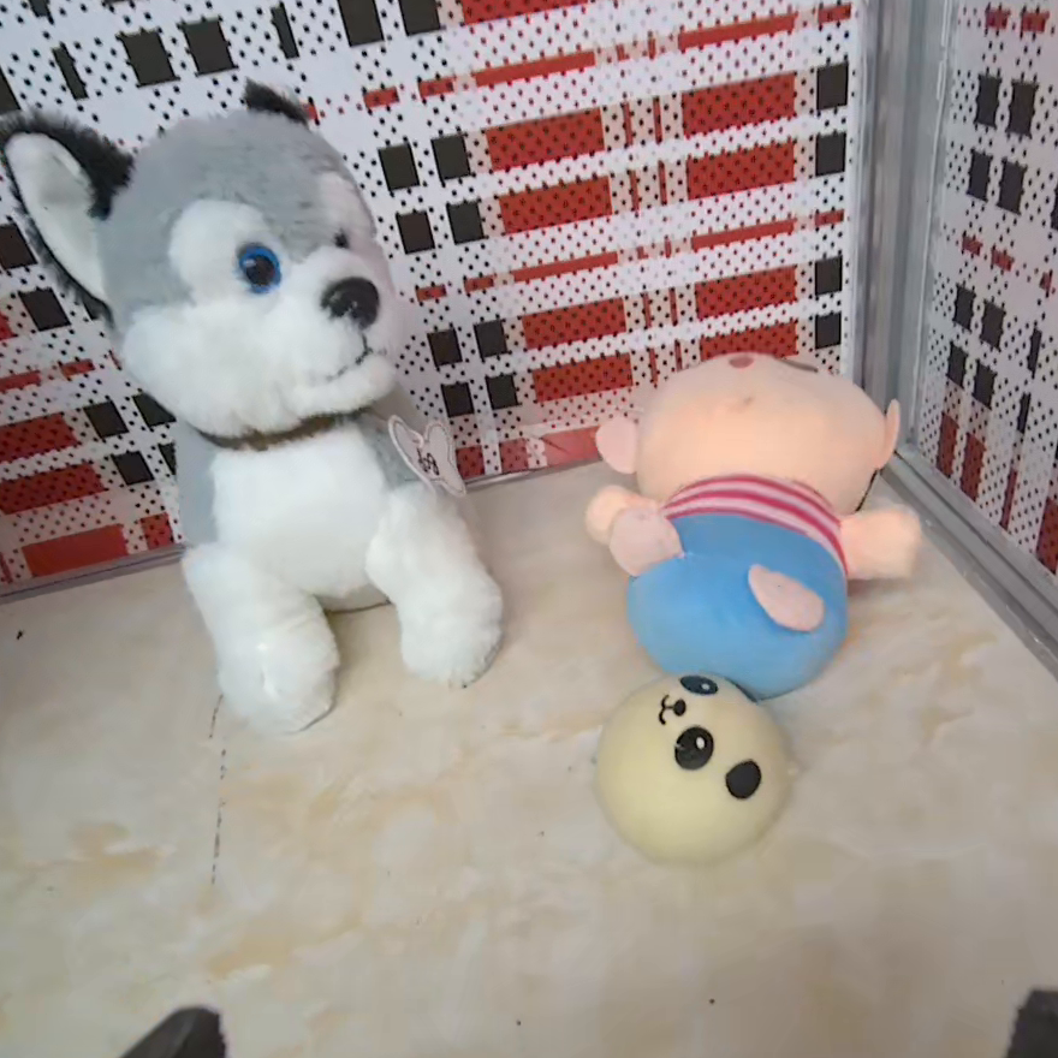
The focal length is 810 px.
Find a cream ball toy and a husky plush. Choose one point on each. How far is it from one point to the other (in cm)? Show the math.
Cream ball toy: at (694, 772), depth ≈ 27.5 cm
Husky plush: at (213, 241), depth ≈ 28.1 cm
Gap across the image ≈ 24.0 cm
Depth gap = 28.1 - 27.5 = 0.6 cm
Straight-line distance = √(gap across the image² + depth gap²) = √(24.0² + 0.6²) = 24.0 cm
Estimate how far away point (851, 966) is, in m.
0.26
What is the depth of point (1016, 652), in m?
0.35
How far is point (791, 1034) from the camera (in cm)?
24.4
